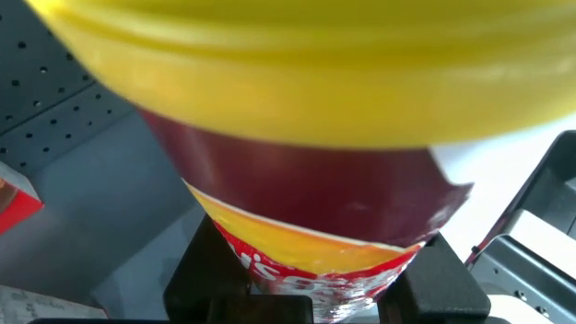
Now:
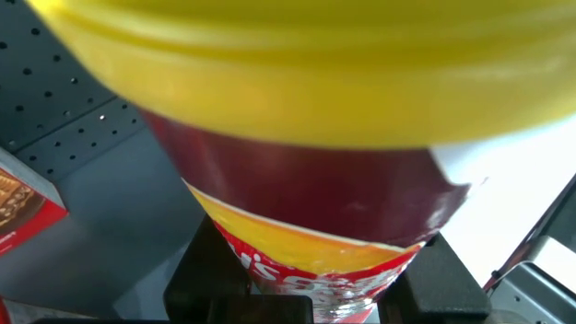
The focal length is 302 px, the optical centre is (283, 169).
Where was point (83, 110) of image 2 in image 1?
[54, 101]
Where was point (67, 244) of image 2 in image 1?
[43, 236]
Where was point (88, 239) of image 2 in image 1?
[64, 230]
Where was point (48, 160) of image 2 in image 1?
[19, 153]
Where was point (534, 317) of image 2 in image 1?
[512, 287]
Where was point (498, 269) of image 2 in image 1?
[477, 244]
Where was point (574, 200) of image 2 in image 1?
[547, 174]
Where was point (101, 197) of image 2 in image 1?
[78, 188]
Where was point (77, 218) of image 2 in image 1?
[53, 210]
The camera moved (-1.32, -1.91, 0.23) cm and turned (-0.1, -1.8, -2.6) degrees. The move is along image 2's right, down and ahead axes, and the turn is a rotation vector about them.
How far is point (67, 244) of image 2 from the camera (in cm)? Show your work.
In image 1: (43, 236)
Lens distortion: small
Corrected for the turn = (43, 236) rotated by (0.1, 1.8, 2.6) degrees = (56, 223)
Parallax in y = 223 - 244 = -21 px
Pixels from centre = 223 - 169 = 54 px
Depth = (focal length * move down - pixels from centre * move ahead) / parallax = (302 * (-1.91) - 54 * 0.23) / (-21) = (-576.82 - 12.42) / (-21) = -589.24 / (-21) = 28.1 cm
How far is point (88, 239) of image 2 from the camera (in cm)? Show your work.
In image 1: (64, 230)
Lens distortion: small
Corrected for the turn = (64, 230) rotated by (0.1, 1.8, 2.6) degrees = (76, 219)
Parallax in y = 219 - 239 = -20 px
Pixels from centre = 219 - 169 = 50 px
Depth = (focal length * move down - pixels from centre * move ahead) / parallax = (302 * (-1.91) - 50 * 0.23) / (-20) = (-576.82 - 11.5) / (-20) = -588.32 / (-20) = 29.4 cm
